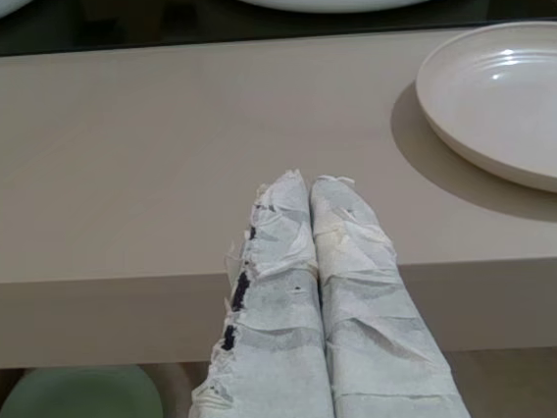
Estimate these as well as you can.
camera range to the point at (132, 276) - 36.7 centimeters.
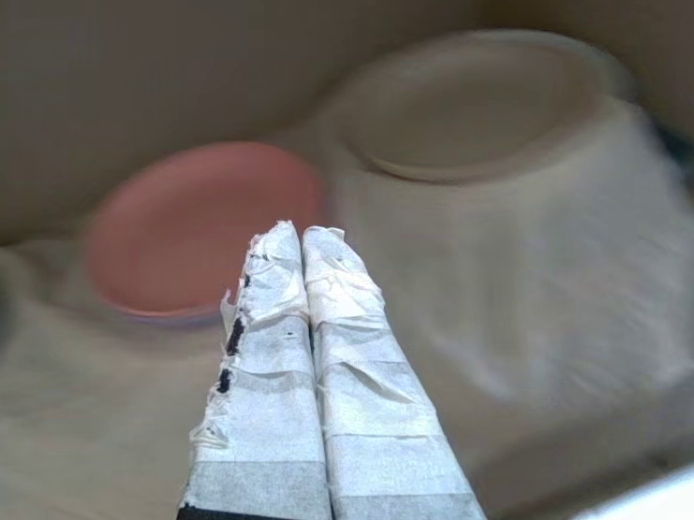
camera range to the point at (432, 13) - 72.9 centimeters.
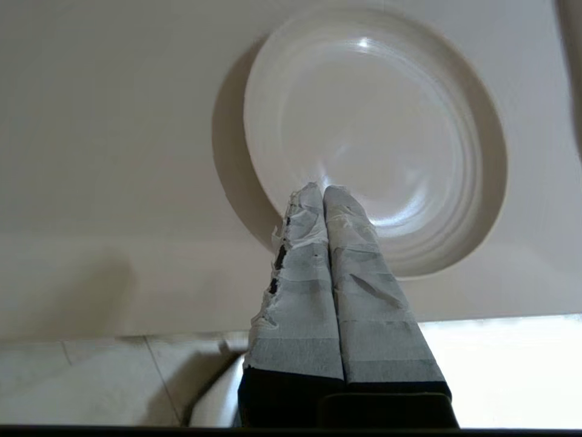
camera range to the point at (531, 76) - 36.2 centimeters.
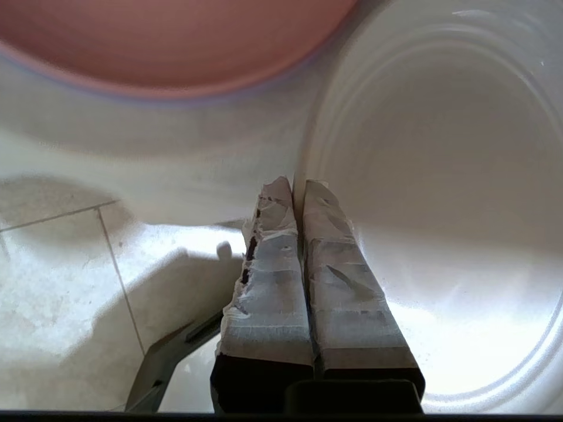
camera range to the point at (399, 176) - 16.9 centimeters.
